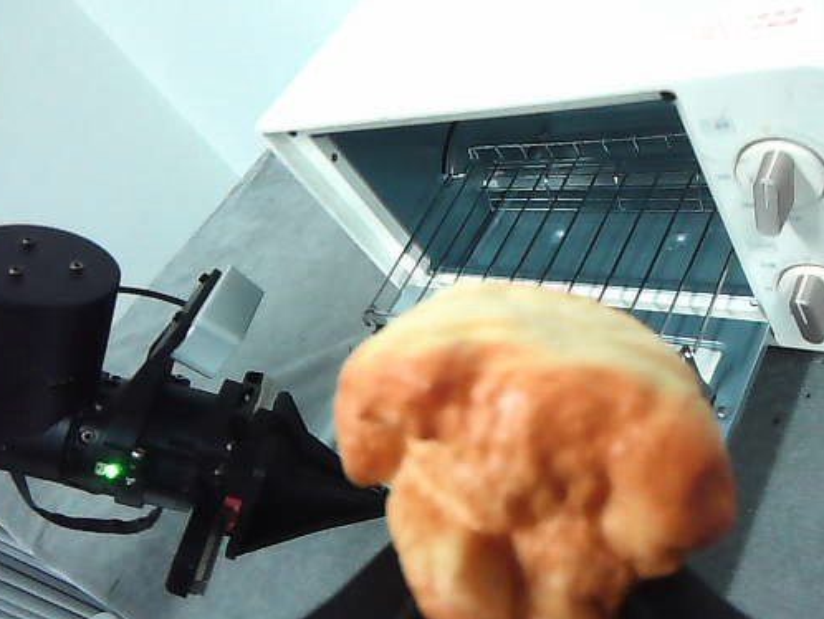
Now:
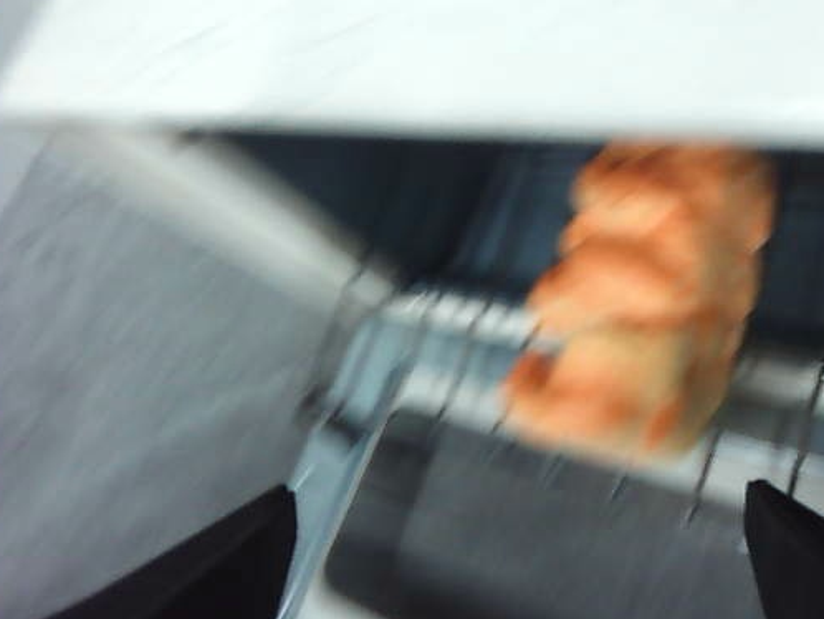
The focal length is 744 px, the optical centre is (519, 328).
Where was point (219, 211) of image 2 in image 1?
[337, 206]
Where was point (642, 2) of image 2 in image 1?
[502, 75]
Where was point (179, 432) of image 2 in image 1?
[277, 377]
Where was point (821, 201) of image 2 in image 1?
[656, 223]
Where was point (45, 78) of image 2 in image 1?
[280, 118]
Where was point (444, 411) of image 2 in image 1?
hidden
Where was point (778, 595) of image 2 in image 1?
on the gripper
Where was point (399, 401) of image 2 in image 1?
hidden
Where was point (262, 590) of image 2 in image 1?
on the gripper
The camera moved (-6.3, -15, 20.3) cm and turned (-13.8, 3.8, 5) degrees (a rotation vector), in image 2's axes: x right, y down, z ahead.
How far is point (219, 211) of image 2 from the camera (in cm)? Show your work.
Match in image 1: (337, 206)
Lens distortion: small
Without the rotation = (337, 206) rotated by (13.8, -3.8, -5) degrees = (249, 27)
Parallax in y = 27 - 211 = -184 px
Pixels from centre = 27 - 328 = -301 px
Depth = (focal length * move down - pixels from centre * move ahead) / parallax = (744 * (-15) - (-301) * 20.3) / (-184) = (-11160 - (-6110.3)) / (-184) = -5049.7 / (-184) = 27.4 cm
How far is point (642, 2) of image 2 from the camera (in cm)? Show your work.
Match in image 1: (502, 75)
Lens distortion: small
Without the rotation = (502, 75) rotated by (13.8, -3.8, -5) degrees = (414, -144)
Parallax in x = 414 - 642 = -228 px
Pixels from centre = 414 - 519 = -105 px
Depth = (focal length * move right - pixels from centre * move ahead) / parallax = (744 * (-6.3) - (-105) * 20.3) / (-228) = (-4687.2 - (-2131.5)) / (-228) = -2555.7 / (-228) = 11.2 cm
